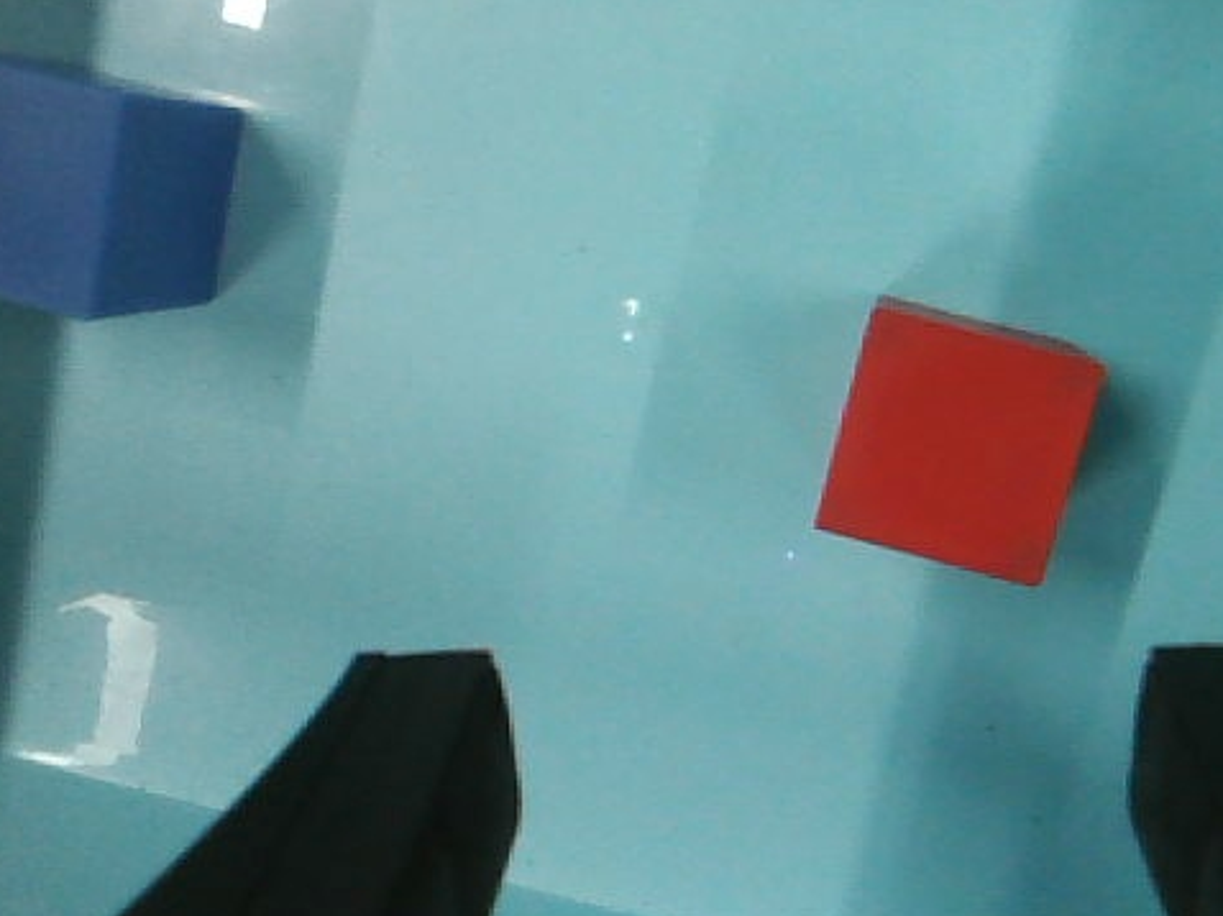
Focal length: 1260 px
The width across the red cube @ x=960, y=446 works out to 3.5 centimetres.
Between the red cube @ x=960, y=446 and the blue cube @ x=98, y=182, the distance is 13.8 centimetres.
